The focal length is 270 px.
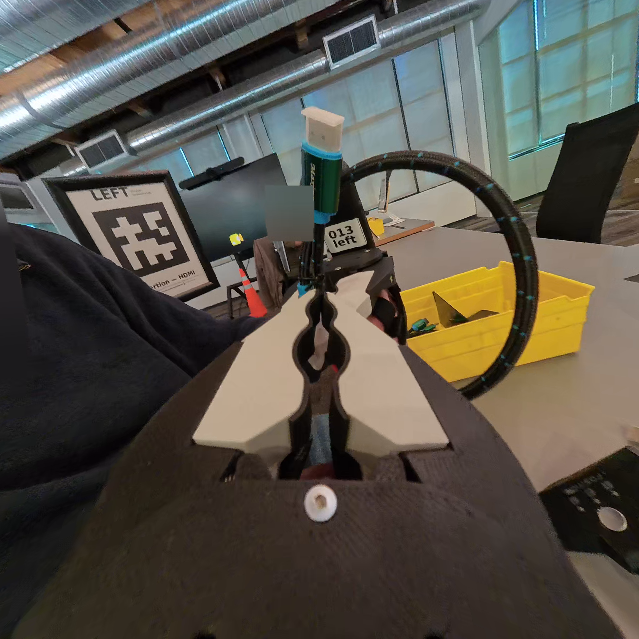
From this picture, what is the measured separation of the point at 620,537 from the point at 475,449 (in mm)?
242

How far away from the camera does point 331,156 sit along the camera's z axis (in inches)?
4.11

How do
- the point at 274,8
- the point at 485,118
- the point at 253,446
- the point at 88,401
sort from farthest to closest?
the point at 485,118
the point at 274,8
the point at 88,401
the point at 253,446

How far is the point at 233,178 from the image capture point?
348.8 centimetres

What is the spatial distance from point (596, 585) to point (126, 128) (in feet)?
19.247

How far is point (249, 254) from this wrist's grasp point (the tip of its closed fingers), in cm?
394.5

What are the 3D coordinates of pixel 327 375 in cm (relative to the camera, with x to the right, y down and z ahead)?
(3.2, 23.1, 111.3)

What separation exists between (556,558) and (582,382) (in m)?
0.431

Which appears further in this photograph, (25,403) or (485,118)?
(485,118)

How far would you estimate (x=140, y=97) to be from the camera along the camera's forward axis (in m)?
3.639

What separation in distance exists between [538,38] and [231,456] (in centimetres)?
637.1

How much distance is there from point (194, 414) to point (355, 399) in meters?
0.043

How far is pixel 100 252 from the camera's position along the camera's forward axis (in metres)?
0.569

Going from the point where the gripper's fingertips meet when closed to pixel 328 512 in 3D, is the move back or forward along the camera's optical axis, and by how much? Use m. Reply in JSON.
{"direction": "back", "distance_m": 0.102}

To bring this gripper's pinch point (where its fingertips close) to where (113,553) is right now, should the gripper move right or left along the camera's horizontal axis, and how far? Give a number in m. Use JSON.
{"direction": "left", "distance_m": 0.034}

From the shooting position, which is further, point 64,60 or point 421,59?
point 421,59

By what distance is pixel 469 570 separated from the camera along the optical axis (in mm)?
42

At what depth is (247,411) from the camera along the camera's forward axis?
0.071m

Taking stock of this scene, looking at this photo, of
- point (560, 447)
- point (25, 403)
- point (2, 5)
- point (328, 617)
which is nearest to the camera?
point (328, 617)

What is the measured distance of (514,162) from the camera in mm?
4381

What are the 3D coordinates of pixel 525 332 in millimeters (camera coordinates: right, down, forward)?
(77, 5, 100)

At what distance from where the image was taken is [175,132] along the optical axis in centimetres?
388.0

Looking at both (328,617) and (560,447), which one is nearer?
(328,617)

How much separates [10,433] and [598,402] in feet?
1.837

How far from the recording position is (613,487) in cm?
20.0

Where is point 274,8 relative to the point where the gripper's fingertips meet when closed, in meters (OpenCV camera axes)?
(-0.400, -2.758, 2.238)

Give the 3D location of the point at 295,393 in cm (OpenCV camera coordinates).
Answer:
(-0.7, 2.1, 7.6)
